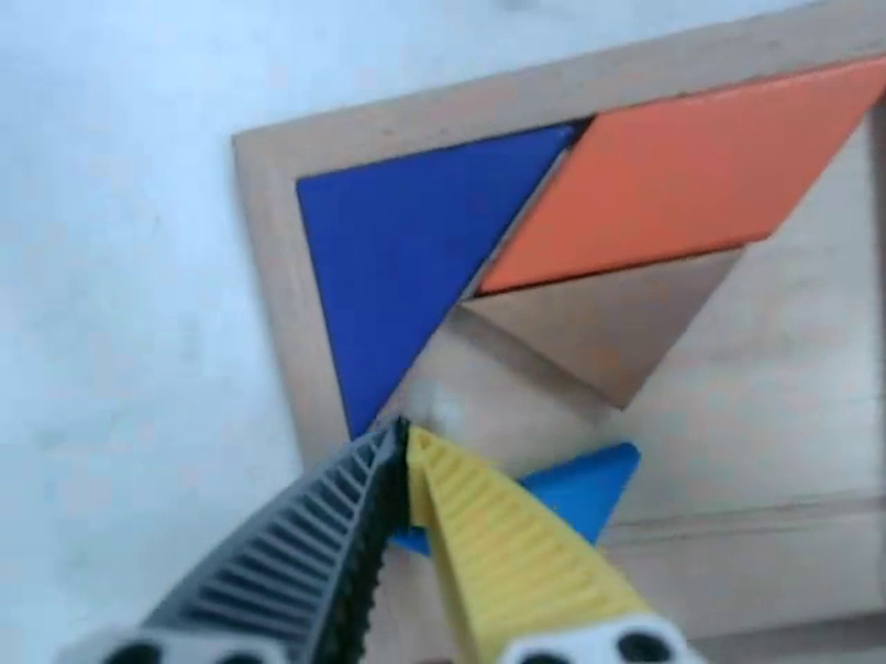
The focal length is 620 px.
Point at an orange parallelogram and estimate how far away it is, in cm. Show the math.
Location: (691, 166)
Edge pixels: (666, 100), (698, 253)
Apparent size = √((698 − 666)² + (253 − 100)²) = 156 px
True size ≈ 2.5 cm
Distance from the camera = focal length × true size / apparent size = 620 × 2.5 / 156 = 9.9 cm
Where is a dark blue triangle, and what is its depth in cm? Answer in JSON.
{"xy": [400, 255], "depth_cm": 10.7}
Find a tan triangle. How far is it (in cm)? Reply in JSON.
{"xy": [611, 324], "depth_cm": 10.8}
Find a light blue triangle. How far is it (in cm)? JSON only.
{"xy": [594, 483], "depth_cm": 11.2}
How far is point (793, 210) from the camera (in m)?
0.11
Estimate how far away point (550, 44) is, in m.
0.11
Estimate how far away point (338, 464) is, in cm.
10.9
